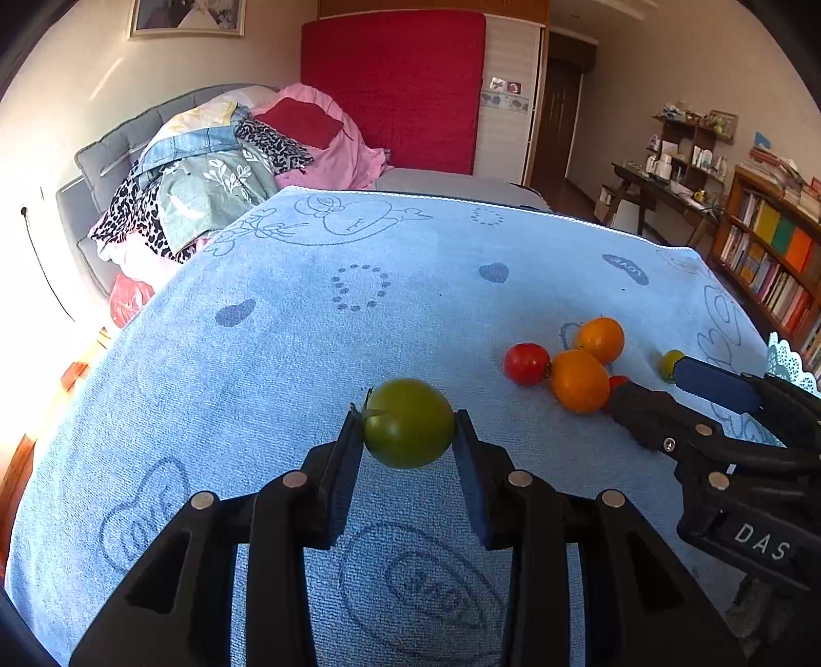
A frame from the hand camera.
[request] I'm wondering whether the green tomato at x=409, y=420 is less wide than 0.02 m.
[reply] no
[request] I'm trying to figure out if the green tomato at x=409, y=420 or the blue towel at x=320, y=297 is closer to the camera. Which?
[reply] green tomato
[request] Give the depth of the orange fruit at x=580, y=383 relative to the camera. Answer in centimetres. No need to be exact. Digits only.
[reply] 17
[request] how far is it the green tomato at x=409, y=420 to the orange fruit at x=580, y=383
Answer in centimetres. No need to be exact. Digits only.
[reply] 12
